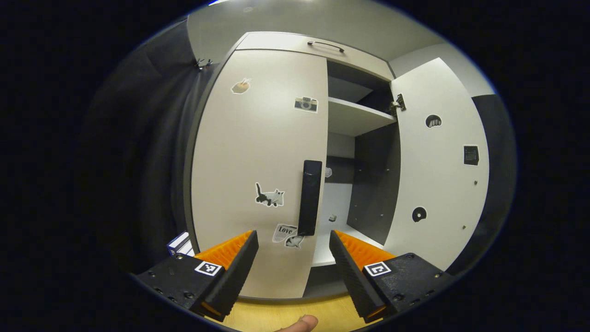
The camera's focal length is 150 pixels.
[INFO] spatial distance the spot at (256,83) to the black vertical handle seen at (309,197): 26.5 cm
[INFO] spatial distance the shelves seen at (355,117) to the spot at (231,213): 41.6 cm
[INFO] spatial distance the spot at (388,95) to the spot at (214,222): 59.2 cm
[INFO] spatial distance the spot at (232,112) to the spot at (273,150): 11.3 cm
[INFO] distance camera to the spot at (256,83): 24.5 cm
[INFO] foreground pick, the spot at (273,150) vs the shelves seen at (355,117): The spot at (273,150)
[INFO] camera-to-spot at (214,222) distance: 22.6 cm
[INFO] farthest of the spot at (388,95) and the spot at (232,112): The spot at (388,95)
